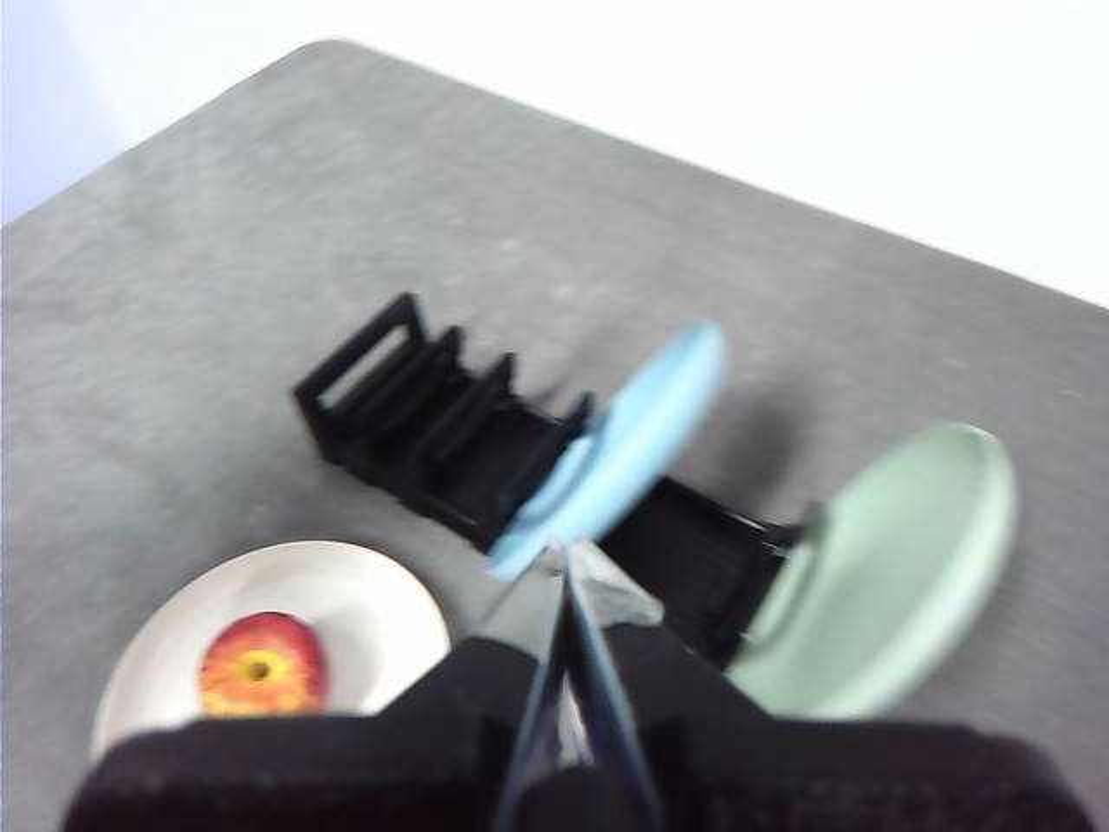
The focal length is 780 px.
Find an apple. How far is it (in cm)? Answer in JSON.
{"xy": [264, 668], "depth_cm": 44.5}
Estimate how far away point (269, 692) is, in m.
0.438
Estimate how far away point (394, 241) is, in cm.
73.3
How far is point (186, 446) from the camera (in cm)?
59.4
